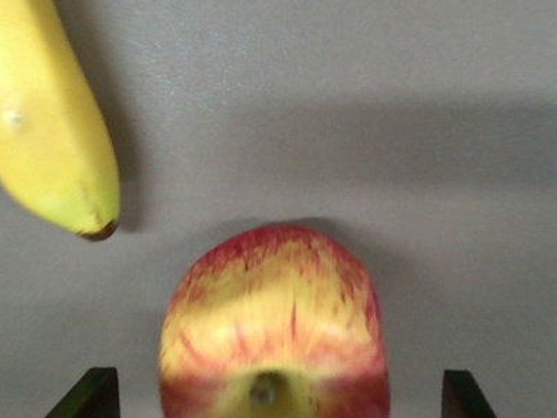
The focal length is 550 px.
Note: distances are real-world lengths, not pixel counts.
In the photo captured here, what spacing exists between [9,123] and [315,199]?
0.099 m

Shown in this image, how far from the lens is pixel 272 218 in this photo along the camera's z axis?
197mm

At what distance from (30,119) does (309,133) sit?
0.286ft

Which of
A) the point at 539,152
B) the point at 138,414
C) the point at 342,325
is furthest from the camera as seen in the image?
the point at 138,414

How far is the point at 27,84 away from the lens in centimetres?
16.2

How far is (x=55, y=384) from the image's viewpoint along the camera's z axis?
0.711ft

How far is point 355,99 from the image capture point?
0.186 meters

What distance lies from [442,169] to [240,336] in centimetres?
9.6

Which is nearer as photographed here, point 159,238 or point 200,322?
point 200,322

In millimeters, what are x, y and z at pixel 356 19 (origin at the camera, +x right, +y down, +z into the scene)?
(26, -64, 181)

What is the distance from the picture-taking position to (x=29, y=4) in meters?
0.162

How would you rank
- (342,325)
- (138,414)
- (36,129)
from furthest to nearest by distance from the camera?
1. (138,414)
2. (36,129)
3. (342,325)

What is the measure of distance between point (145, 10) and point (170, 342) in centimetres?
11.2

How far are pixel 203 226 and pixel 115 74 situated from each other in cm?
6.1

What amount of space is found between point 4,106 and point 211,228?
76 millimetres

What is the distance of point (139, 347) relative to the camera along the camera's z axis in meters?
0.211

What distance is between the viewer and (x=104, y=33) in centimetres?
19.0

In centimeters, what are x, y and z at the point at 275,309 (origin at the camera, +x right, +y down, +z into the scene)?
(-0.1, 2.5, 13.7)

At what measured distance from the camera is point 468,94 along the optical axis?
0.600 ft

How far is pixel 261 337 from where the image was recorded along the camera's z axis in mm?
137

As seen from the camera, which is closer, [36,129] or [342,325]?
[342,325]

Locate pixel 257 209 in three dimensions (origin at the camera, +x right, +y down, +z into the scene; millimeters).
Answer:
(-7, 0, 197)

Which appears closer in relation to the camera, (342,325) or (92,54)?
(342,325)
